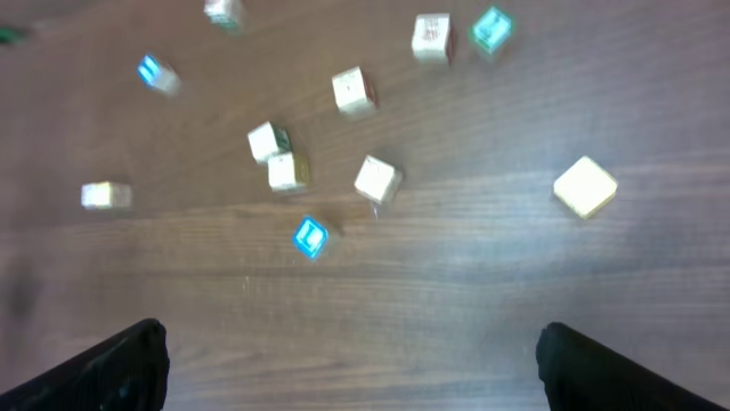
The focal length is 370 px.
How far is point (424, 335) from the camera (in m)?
0.33
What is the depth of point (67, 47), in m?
0.66
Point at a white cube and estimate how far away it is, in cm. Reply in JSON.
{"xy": [586, 186], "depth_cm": 25.8}
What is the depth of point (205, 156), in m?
0.47
